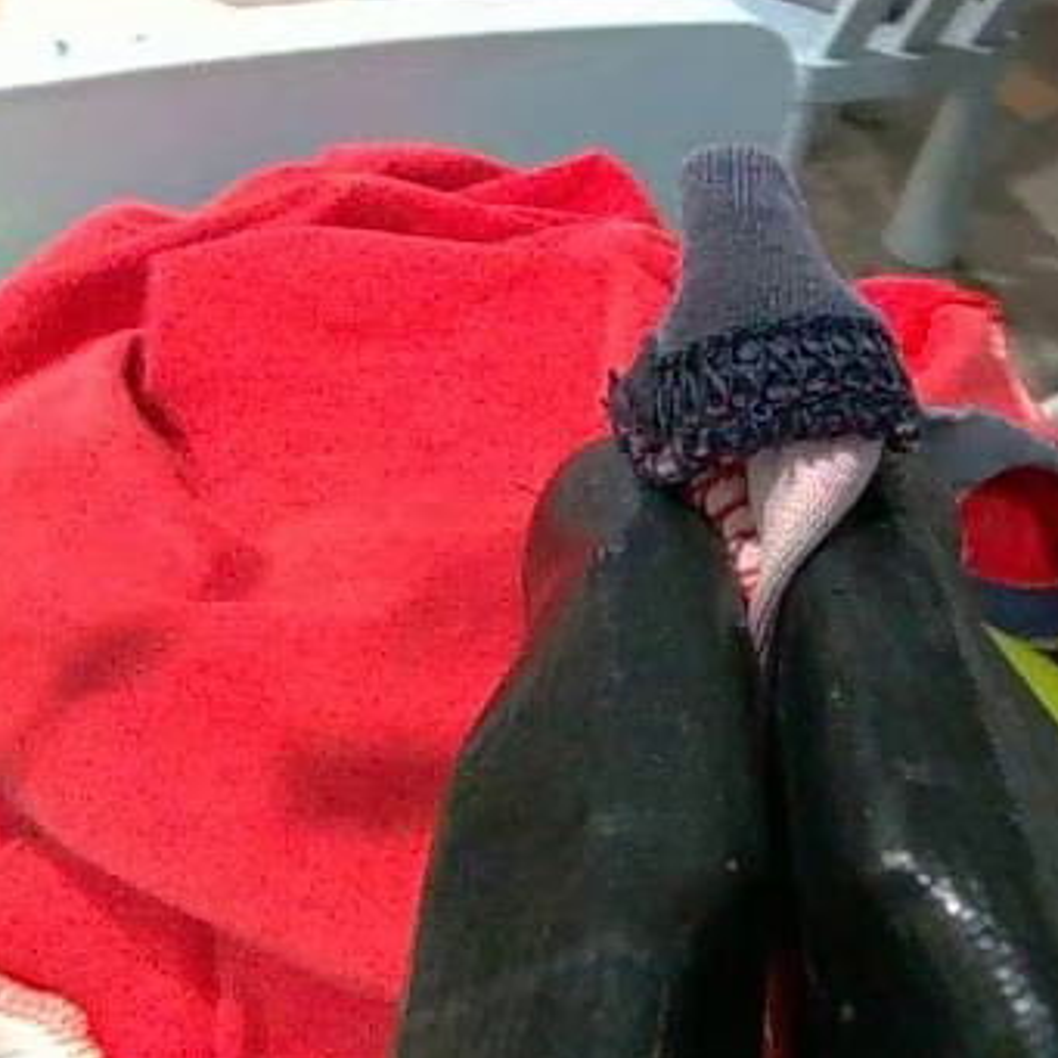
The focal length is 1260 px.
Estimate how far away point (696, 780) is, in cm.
6.0
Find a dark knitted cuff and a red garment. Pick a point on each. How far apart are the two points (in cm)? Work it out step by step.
Dark knitted cuff: at (733, 395), depth ≈ 7.6 cm
Red garment: at (175, 519), depth ≈ 21.2 cm
Offset across the image ≈ 8.6 cm
Depth offset = 21.2 − 7.6 = 13.6 cm
Straight-line distance = √(offset across the image² + depth offset²) = √(8.6² + 13.6²) = 16.1 cm
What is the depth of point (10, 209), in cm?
33.3
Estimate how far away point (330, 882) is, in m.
0.18
